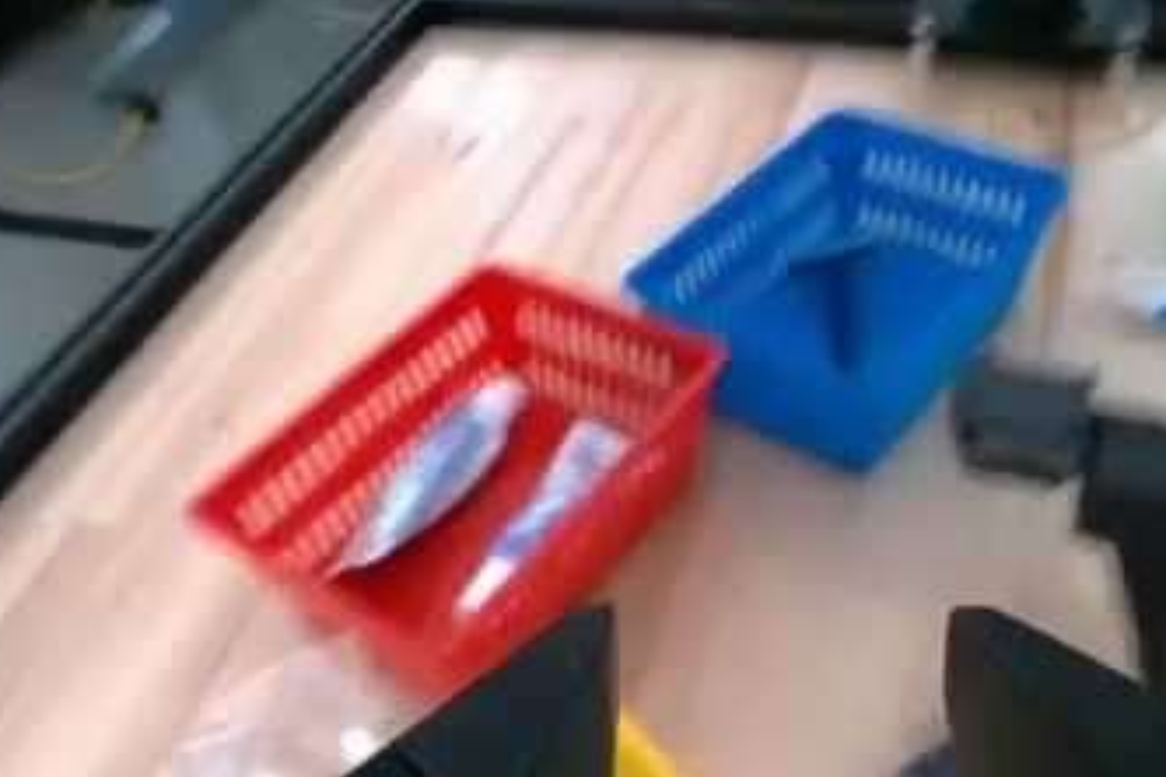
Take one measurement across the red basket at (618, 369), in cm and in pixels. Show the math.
True size: about 15.3 cm
Edges: (309, 612), (662, 325)
Size in the image = sqrt((662 - 309)^2 + (612 - 325)^2) = 455 px
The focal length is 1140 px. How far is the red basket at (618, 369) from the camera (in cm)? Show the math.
Distance from the camera = focal length * true size / size in the image = 1140 * 15.3 / 455 = 38.3 cm
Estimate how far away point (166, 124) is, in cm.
236.8
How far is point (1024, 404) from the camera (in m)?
0.27
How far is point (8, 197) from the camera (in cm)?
220.8
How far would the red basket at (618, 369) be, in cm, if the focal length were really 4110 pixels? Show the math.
Distance from the camera = focal length * true size / size in the image = 4110 * 15.3 / 455 = 138.2 cm
